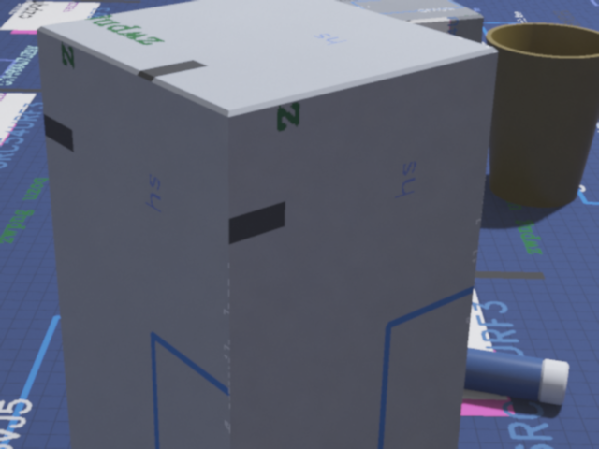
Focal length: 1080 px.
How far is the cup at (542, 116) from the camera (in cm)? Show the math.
True span ≈ 11.4 cm
Edge pixels: (542, 23), (542, 207)
Apparent span = 207 - 23 = 184 px
Depth = focal length * true span / apparent span = 1080 * 11.4 / 184 = 66.9 cm
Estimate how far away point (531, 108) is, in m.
0.615
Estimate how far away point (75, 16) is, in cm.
103.2
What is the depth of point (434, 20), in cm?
31.8
